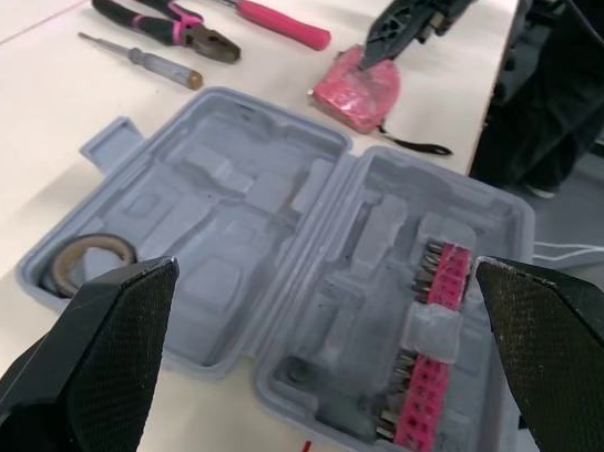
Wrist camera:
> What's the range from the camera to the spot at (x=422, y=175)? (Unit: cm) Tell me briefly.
About 30.2 cm.
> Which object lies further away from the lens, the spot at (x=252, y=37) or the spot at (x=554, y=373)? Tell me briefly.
The spot at (x=252, y=37) is deeper.
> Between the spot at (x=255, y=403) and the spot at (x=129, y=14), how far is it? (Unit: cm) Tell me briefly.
roughly 37.6 cm
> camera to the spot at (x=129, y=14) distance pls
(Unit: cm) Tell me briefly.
The depth is 40.2 cm.
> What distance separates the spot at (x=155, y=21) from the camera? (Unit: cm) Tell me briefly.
It's 39.6 cm away.
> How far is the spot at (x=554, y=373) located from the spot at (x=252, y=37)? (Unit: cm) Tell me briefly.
Just about 42.7 cm.
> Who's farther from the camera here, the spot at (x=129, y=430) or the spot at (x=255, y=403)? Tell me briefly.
Farther: the spot at (x=255, y=403)
